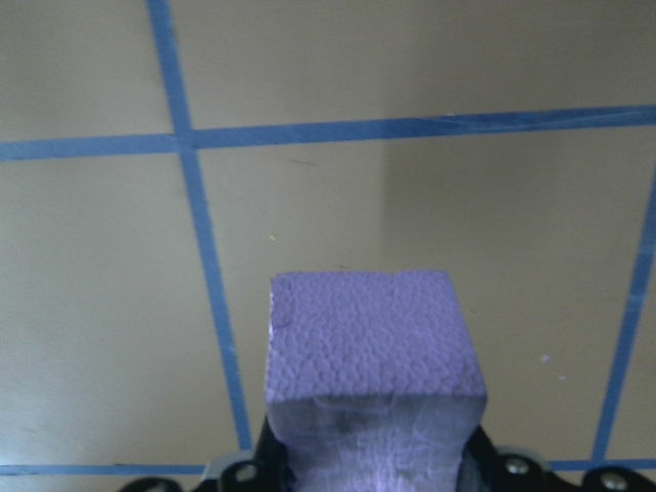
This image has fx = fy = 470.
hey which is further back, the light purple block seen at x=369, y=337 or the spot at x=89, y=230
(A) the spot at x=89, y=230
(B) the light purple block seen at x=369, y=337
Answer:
A
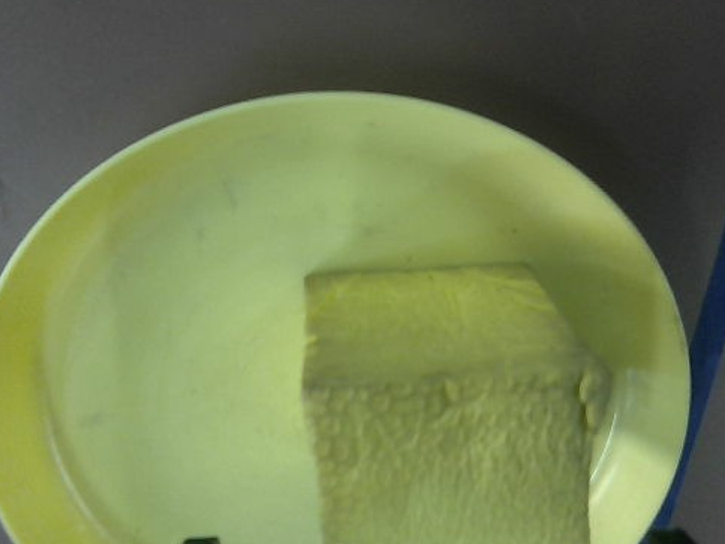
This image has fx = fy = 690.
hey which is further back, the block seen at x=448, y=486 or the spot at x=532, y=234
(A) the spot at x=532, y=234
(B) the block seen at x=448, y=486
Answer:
A
